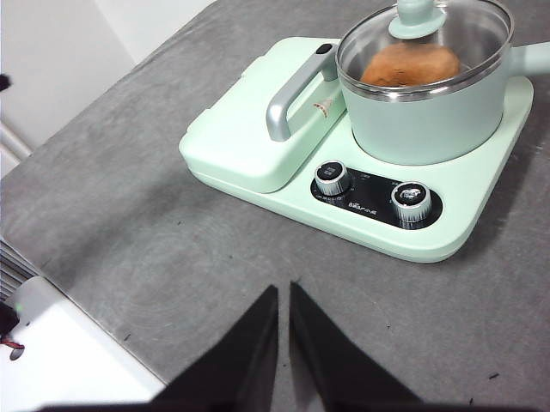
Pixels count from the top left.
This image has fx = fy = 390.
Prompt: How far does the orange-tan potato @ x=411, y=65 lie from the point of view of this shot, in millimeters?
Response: Maybe 354 mm.

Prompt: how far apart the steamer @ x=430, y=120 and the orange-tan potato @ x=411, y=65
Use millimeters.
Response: ~56 mm

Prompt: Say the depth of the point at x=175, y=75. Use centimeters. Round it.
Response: It's 83 cm away.

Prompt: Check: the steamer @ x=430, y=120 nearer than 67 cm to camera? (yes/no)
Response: Yes.

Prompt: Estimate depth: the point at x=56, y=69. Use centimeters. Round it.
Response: Maybe 136 cm.

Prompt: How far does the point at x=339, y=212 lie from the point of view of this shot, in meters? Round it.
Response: I'd say 0.38 m.

